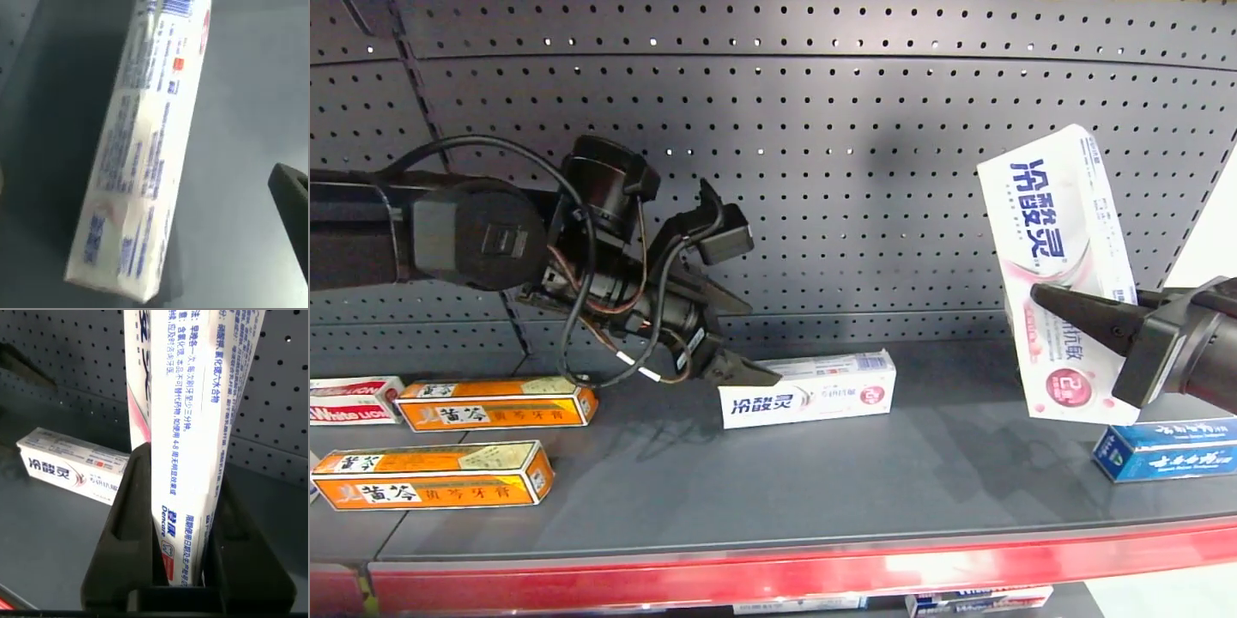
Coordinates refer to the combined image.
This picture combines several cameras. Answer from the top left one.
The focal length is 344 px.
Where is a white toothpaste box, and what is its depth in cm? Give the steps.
Pixel: (139, 157)
Endpoints: (102, 133), (184, 153)
Apparent size = √((184 - 102)² + (153 - 133)²) = 84 px
Actual size ≈ 4.1 cm
Depth = focal length × actual size / apparent size = 344 × 4.1 / 84 = 16.8 cm
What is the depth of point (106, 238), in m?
0.154
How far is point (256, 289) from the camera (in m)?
0.195
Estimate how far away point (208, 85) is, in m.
0.229
